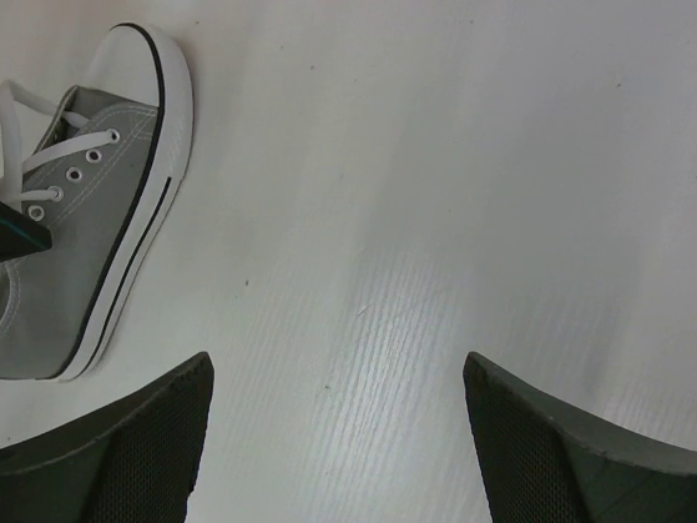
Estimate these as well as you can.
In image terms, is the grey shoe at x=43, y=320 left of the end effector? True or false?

true

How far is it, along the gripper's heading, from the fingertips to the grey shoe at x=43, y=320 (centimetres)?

10.9 cm

